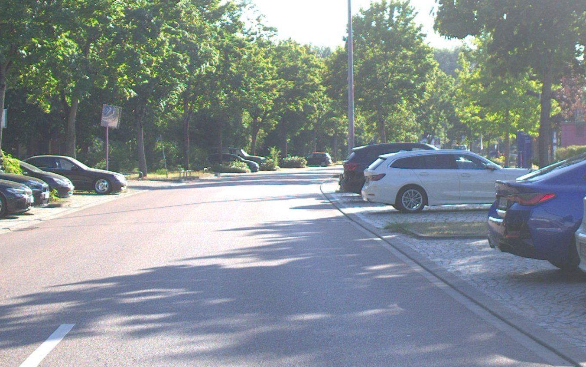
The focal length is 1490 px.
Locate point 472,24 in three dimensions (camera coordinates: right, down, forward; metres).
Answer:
(3.14, -2.76, 26.02)

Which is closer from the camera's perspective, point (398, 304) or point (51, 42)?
point (398, 304)

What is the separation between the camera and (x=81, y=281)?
693 inches

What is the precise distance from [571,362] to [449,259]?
956 cm

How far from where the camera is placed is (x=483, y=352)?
37.3 ft

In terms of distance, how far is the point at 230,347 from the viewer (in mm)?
11491

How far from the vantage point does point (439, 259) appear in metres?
20.4

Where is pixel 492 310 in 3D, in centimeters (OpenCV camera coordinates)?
(190, 121, 1423)

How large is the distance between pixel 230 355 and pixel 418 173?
929 inches

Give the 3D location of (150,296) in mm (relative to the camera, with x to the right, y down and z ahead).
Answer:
(-1499, 1172, 15584)

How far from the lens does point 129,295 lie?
1554cm

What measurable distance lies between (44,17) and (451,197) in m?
14.2

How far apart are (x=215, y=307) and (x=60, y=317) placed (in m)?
1.65

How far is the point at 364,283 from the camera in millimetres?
17086

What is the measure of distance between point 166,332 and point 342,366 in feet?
7.65

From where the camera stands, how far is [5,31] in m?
42.4

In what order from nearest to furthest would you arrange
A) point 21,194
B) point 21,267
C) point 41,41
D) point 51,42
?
point 21,267, point 21,194, point 41,41, point 51,42

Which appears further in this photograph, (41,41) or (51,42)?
(51,42)

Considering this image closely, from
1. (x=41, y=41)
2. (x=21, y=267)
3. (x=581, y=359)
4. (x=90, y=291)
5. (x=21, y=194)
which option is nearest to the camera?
(x=581, y=359)

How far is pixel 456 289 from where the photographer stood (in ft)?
54.1

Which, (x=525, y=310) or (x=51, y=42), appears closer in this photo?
(x=525, y=310)

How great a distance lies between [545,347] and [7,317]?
5.10 m

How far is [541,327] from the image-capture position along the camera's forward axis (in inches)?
503
